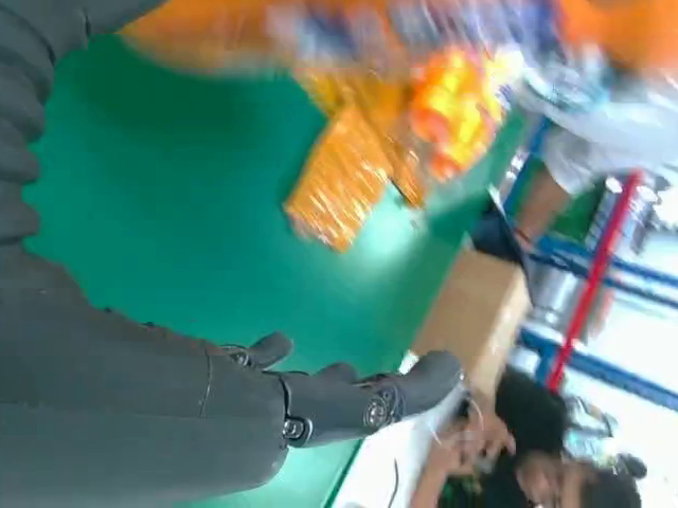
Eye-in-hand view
Query: The spot at pixel [497, 482] is less than 70 centimetres from camera, true?
Result: no
Query: From where the camera stands, is the spot at pixel [440, 122] or the spot at pixel [72, 259] closer?
Result: spot at pixel [72, 259]
Query: Depth to the spot at pixel [132, 53], please. Answer in centimeters. No need to be exact. Digits only.
Result: 29
Query: Looking at this photo, what's the depth of the spot at pixel [485, 67] in centimeters? No need to be exact. Digits only.
Result: 51
